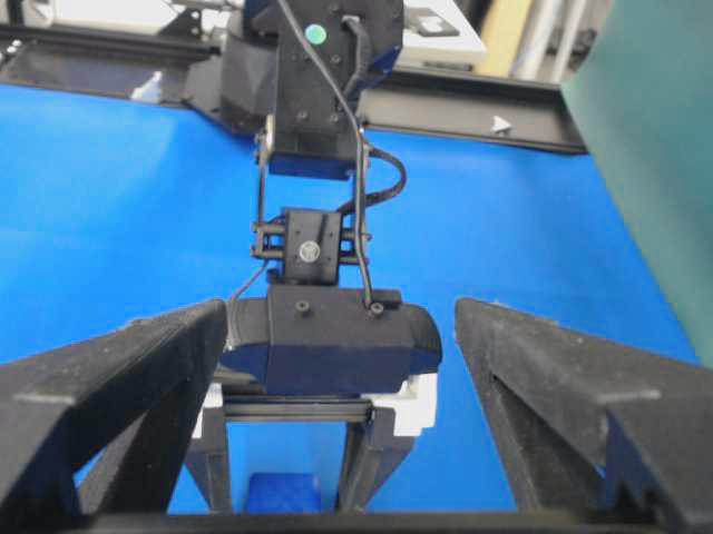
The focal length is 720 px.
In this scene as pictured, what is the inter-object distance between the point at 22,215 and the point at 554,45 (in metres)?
2.089

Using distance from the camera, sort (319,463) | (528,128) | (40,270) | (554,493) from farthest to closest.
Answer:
(528,128), (40,270), (319,463), (554,493)

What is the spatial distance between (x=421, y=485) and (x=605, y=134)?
1.665 feet

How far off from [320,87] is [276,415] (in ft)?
0.485

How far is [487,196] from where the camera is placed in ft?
2.403

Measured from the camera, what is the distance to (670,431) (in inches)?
3.15

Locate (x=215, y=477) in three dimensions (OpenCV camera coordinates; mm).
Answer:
(-61, 90, 324)

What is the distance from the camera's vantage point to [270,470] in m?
0.451

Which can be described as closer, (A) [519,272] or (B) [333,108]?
(B) [333,108]

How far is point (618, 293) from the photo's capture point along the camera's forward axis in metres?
0.647

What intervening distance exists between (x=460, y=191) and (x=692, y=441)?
2.178 ft

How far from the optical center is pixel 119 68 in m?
0.823

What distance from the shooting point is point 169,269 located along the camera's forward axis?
1.893ft

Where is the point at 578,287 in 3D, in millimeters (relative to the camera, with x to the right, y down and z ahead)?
(203, 10, 645)

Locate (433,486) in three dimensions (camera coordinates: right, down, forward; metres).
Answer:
(0.053, 0.135, 0.464)

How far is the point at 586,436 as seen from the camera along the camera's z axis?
92 mm

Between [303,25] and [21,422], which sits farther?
[303,25]

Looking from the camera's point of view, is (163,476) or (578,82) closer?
(163,476)

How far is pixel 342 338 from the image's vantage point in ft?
0.911

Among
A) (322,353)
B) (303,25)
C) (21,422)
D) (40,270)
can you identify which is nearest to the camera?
(21,422)

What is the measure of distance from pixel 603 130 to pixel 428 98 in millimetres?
205

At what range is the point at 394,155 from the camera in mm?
762

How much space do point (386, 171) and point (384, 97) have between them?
0.155 meters
